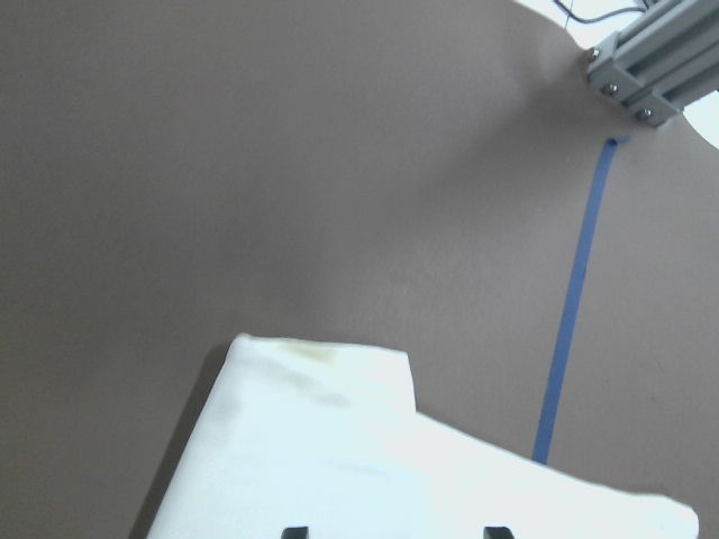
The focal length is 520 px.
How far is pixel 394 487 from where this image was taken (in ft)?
0.78

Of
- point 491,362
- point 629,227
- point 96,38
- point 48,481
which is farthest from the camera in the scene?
point 629,227

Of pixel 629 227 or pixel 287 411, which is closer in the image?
pixel 287 411

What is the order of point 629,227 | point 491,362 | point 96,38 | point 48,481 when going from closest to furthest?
1. point 48,481
2. point 96,38
3. point 491,362
4. point 629,227

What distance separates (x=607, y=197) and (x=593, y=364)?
0.11m

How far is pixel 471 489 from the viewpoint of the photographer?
25.4 cm

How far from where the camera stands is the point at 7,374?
191 mm

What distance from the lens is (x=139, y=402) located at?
0.21 m

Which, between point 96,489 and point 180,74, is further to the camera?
point 180,74

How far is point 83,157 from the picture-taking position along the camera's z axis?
0.22 m

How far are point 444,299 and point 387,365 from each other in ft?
0.16

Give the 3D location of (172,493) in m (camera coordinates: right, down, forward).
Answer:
(-0.073, 0.087, 0.204)

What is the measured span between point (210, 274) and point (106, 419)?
2.76 inches

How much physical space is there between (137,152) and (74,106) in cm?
3.2

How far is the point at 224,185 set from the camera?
24.1 centimetres

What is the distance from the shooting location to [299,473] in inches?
8.82

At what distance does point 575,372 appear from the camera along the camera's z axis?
29.6 cm

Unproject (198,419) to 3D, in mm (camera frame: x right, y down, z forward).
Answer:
(-67, 60, 215)

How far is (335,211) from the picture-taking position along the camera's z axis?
0.26m

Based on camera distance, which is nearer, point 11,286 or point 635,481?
point 11,286

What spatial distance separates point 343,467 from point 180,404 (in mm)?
76

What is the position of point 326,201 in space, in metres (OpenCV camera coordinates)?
(-0.017, -0.035, 0.260)

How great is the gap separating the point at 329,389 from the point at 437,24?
22.6 cm
